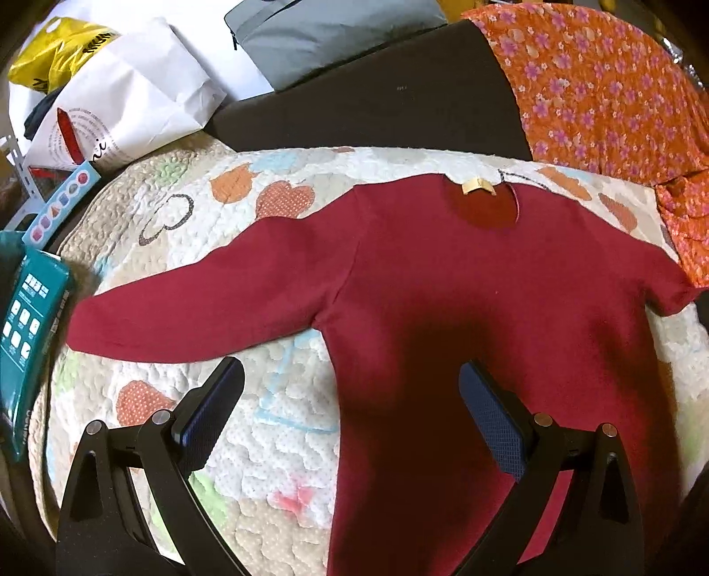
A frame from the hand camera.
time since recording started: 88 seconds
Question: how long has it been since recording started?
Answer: it's been 88 seconds since recording started.

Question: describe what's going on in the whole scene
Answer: a dark red top is laid out on a pale quilted cover decorated with hearts and leaves, with two black gripper fingers reaching in from the bottom. bags and a dark panel sit behind it, and some boxes are off to the left.

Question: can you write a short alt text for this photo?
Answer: a robot gripper's view of a long-sleeved top spread out on a patterned quilted cover.

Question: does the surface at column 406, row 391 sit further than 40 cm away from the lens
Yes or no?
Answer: no

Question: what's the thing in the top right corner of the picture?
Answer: an orange floral fabric

